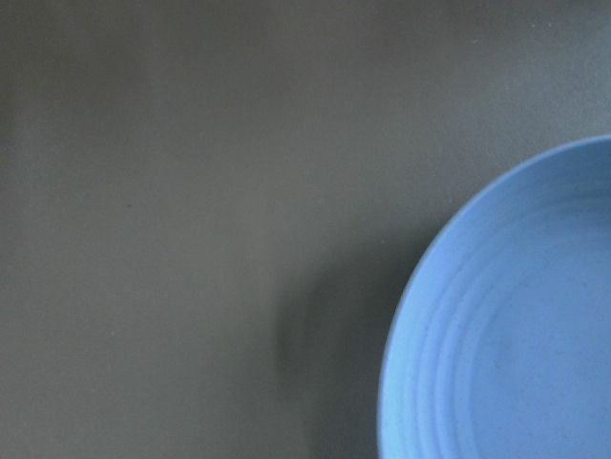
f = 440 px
distance camera to point 412,416 = 17.6 centimeters.
spatial distance point 412,416 to point 290,24 = 18.1 centimeters.
point 44,95 camera distance = 20.0 centimeters.
point 19,322 z-depth = 18.7 centimeters.
point 290,24 camera range = 20.9 centimeters.
point 500,338 to point 501,141 straight line = 8.9 centimeters.
point 500,338 camera range = 19.0 centimeters.
